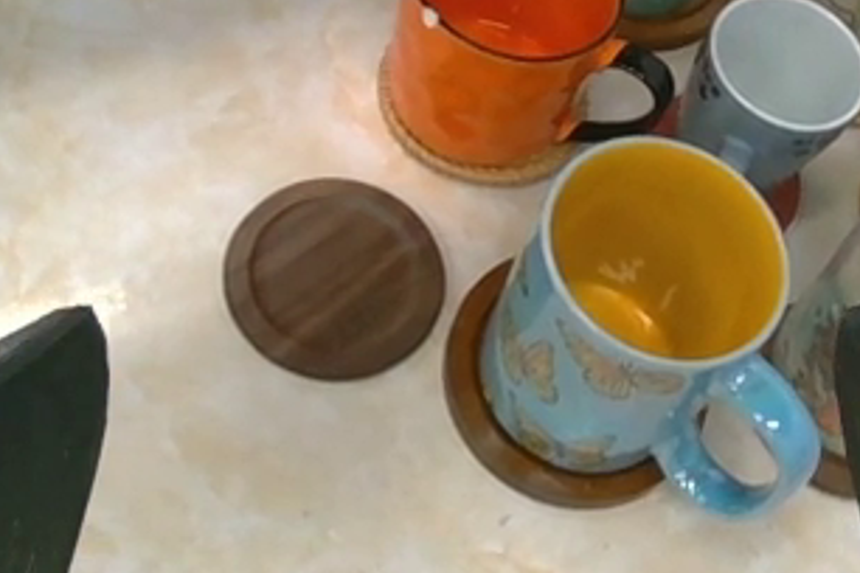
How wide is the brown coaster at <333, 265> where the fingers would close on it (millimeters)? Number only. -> 88
